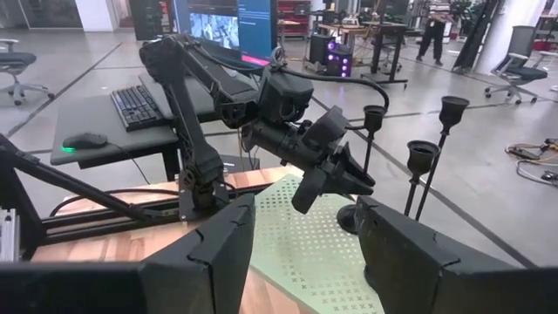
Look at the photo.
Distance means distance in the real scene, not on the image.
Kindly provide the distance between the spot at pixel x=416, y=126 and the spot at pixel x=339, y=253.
3.377 m

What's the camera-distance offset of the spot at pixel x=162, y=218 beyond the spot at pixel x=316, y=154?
0.261 m

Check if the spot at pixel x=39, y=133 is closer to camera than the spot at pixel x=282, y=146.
Nope

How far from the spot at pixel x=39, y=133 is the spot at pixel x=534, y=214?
4.558 m

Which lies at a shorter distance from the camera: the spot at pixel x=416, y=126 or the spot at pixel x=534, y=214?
The spot at pixel x=534, y=214

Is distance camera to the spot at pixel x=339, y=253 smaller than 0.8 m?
Yep

